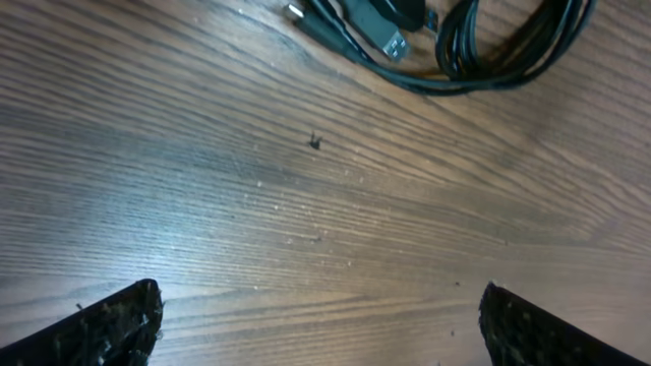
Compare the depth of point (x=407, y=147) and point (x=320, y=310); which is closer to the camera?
Point (x=407, y=147).
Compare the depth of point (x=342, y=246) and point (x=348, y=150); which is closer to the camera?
Point (x=348, y=150).
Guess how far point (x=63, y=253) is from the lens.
Approx. 0.170 metres.
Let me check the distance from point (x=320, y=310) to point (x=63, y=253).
Approx. 0.172 metres.
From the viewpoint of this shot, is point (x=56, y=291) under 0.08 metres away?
No.
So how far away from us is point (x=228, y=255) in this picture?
Approx. 0.205 metres.
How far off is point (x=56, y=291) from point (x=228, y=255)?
Approx. 0.091 metres.
